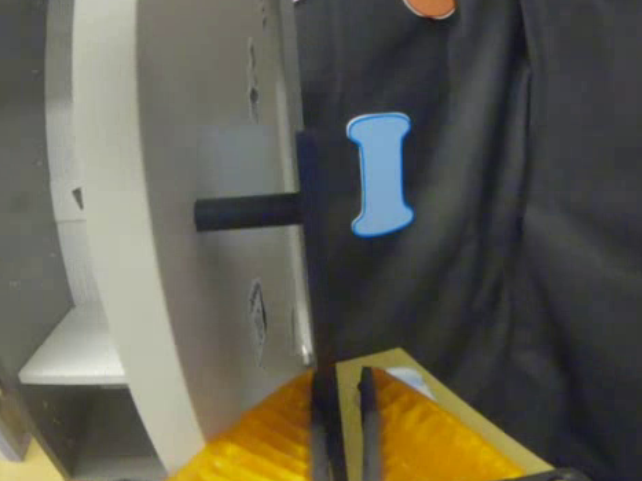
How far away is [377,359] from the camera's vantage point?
43.02 inches

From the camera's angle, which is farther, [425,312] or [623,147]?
[425,312]

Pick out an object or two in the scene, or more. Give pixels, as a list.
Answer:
- cabinet door (178, 139)

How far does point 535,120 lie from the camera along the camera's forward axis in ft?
3.498

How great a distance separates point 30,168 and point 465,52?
0.998 metres

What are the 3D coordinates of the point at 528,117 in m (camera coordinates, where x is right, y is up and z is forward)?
(0.561, 0.372, 1.081)

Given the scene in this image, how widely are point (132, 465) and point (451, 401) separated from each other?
617 mm

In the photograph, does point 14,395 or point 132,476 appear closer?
point 14,395

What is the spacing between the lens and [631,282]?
0.877 m

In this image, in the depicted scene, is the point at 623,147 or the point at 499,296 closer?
the point at 623,147

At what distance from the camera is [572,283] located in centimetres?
105.0

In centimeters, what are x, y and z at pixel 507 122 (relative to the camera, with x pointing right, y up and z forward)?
(49.5, 34.9, 108.0)

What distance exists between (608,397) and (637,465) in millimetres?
276

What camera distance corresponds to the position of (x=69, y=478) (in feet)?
1.579

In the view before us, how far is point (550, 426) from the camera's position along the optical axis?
1180 millimetres

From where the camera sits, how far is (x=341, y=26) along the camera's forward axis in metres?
0.867

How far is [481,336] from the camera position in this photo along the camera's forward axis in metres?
1.273

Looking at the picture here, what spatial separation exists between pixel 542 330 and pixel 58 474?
1.282 metres
